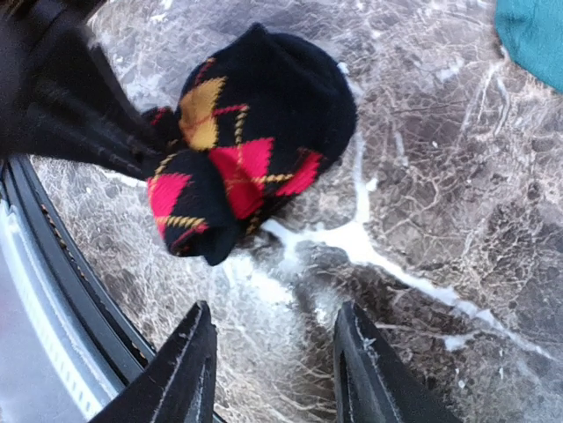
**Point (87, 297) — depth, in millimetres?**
182 mm

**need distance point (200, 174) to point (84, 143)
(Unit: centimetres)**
4.6 cm

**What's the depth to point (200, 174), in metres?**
0.114 m

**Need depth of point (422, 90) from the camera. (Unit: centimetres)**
10.7 cm

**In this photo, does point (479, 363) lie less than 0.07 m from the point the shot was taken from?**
no

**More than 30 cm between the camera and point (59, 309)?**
no

